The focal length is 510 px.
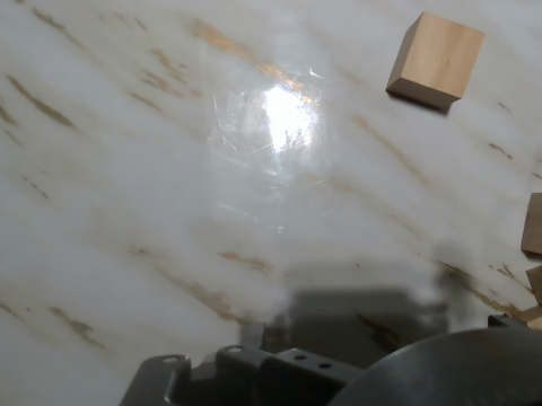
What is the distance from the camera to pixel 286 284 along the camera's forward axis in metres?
0.42

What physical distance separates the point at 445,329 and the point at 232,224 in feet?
0.65

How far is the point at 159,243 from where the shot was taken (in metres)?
0.43

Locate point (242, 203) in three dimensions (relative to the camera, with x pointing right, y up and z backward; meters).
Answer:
(-0.024, 0.000, -0.425)

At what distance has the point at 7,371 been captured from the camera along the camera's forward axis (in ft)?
1.42

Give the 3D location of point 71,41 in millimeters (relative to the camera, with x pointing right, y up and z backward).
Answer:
(-164, 133, -428)

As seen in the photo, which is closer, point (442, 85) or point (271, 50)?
point (442, 85)

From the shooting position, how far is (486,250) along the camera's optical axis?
41.9 centimetres

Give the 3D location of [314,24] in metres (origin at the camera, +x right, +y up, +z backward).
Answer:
(0.036, 0.147, -0.421)

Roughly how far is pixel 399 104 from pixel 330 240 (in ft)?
0.41

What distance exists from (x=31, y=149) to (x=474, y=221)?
372 mm

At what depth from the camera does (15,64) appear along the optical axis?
43.0 centimetres

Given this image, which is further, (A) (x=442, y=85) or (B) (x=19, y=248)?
(B) (x=19, y=248)

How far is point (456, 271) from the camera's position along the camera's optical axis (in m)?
0.42

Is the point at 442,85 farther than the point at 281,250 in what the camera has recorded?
No

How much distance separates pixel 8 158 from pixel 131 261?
132 mm

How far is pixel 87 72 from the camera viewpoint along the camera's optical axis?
428 mm

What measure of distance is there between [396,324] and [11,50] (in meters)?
0.39

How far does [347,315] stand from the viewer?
1.389 feet

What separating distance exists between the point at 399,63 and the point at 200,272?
0.23 m

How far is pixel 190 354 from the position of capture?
42.8cm
